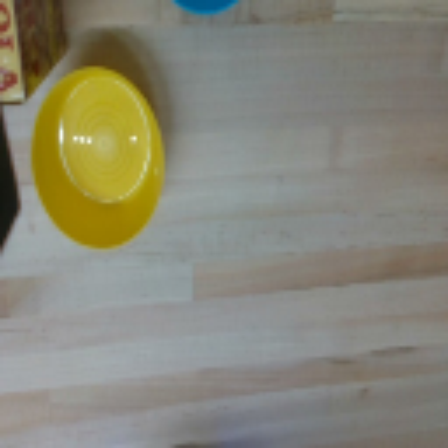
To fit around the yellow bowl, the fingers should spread 11.4 centimetres.
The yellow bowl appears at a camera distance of 42.0 centimetres.
